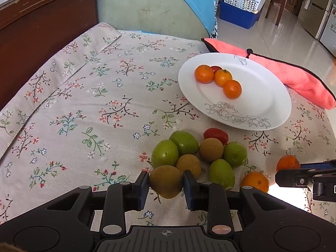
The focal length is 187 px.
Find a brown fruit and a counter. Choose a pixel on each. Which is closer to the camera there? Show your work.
Brown fruit: at (166, 181), depth ≈ 13.7 cm
Counter: at (72, 97), depth ≈ 27.0 cm
Depths: 13.7 < 27.0
Closer: brown fruit
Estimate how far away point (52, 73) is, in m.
0.274
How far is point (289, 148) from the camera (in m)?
0.234
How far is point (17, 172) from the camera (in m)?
0.181
